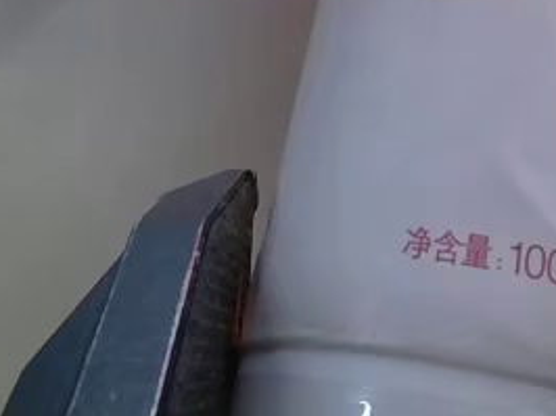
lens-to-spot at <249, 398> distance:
7.8 cm.
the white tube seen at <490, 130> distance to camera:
7.8 cm.
